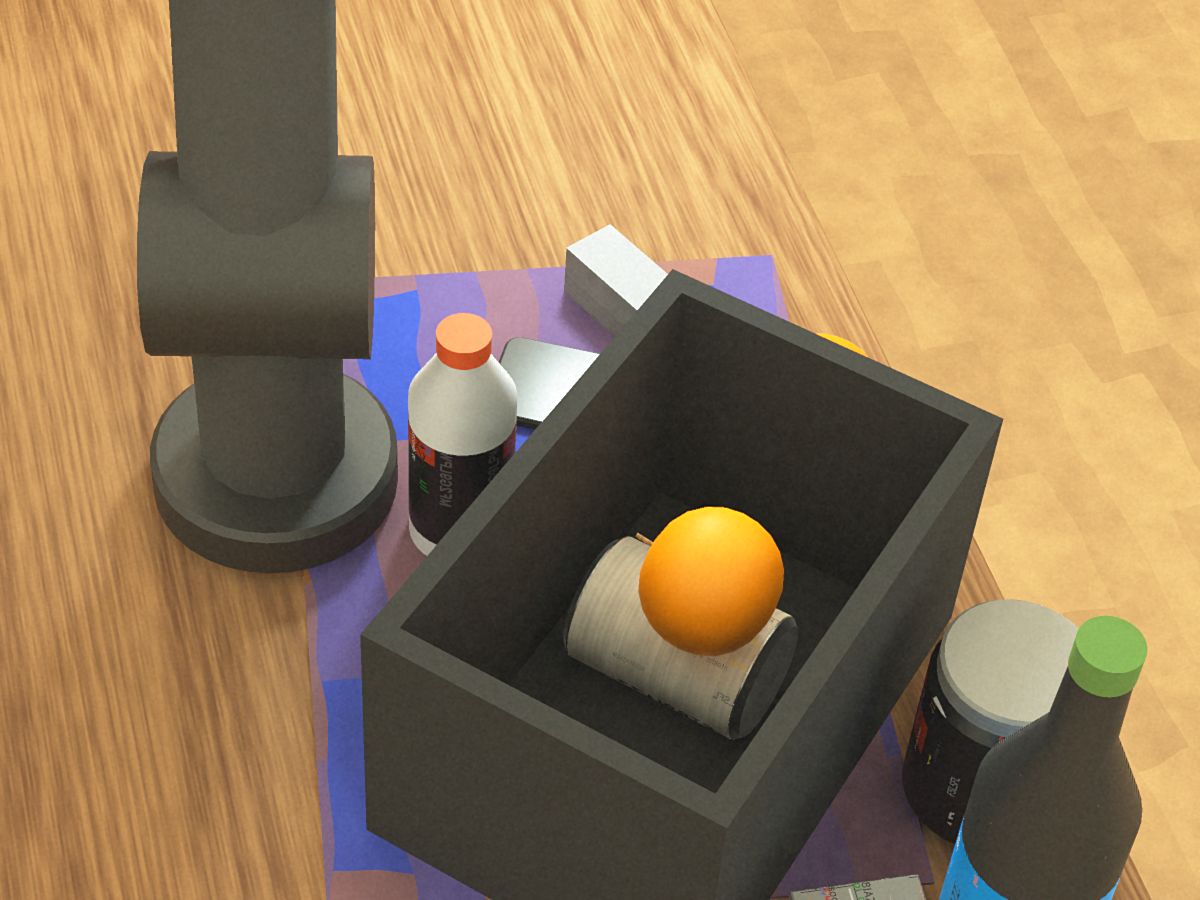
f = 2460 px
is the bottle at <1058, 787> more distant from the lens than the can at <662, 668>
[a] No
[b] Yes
a
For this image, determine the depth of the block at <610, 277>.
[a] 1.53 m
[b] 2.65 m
a
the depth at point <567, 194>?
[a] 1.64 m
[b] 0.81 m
a
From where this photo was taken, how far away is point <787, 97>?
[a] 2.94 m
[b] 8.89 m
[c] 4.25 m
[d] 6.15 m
a
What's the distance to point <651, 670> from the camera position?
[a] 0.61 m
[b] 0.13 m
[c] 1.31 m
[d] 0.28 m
c
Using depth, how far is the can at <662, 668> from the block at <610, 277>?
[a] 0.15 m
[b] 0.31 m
b
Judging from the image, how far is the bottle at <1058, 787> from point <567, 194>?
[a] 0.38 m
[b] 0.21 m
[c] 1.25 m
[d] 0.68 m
d
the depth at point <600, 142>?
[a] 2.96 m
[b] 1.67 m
b
